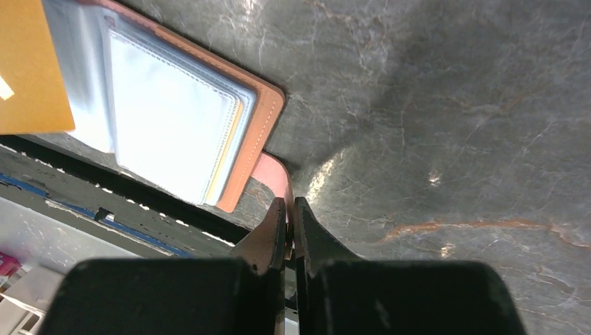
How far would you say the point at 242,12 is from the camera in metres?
0.107

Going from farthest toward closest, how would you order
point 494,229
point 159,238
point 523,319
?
point 159,238 > point 523,319 > point 494,229

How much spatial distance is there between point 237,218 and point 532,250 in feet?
0.560

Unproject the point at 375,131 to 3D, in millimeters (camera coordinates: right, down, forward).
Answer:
(34, -16, 126)

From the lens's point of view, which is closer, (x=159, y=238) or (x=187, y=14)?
(x=187, y=14)

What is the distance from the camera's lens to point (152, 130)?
0.159m

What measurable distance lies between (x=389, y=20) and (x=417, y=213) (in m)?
0.097

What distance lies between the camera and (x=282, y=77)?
0.121 m

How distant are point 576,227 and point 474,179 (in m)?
0.050

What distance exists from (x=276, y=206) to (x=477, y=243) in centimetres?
11.0

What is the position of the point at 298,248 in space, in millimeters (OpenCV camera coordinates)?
(1, 23, 87)

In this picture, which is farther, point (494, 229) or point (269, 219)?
point (494, 229)

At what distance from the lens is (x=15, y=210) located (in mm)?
348

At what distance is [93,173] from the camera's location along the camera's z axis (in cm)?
24.1

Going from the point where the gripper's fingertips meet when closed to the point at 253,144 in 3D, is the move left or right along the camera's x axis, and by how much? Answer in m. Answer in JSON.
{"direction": "left", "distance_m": 0.019}

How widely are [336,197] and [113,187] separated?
0.614 feet

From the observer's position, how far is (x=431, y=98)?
108mm

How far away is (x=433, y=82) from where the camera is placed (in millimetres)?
104

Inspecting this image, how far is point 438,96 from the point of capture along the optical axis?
10.7 cm

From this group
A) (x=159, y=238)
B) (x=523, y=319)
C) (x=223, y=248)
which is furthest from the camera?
(x=159, y=238)

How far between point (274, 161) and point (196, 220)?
120mm

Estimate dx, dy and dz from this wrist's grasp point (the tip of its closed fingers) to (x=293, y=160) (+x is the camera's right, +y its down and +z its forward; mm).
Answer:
(1, -21, 3)

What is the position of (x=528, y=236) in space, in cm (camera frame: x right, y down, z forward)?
(11.2, 3.2, 14.2)

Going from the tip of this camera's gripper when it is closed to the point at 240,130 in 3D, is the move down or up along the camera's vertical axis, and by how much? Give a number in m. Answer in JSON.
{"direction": "up", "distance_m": 0.035}

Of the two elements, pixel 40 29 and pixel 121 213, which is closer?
pixel 40 29

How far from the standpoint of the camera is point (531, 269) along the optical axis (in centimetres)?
15.8

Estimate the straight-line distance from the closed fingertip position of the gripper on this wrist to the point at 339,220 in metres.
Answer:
0.042
